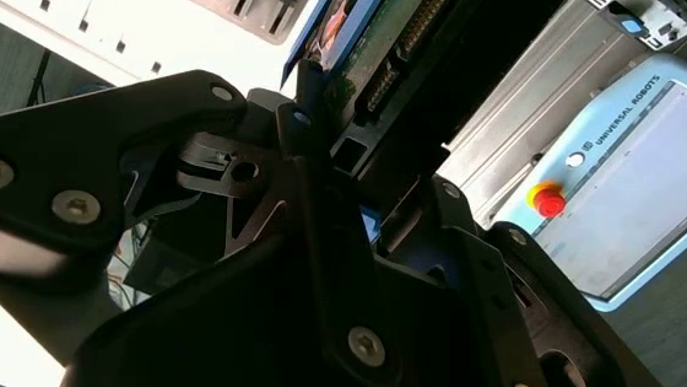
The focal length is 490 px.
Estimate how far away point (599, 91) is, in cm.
45.6
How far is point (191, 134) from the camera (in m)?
0.103
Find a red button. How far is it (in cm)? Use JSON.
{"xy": [548, 200], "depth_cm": 48.8}
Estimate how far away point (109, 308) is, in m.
0.072
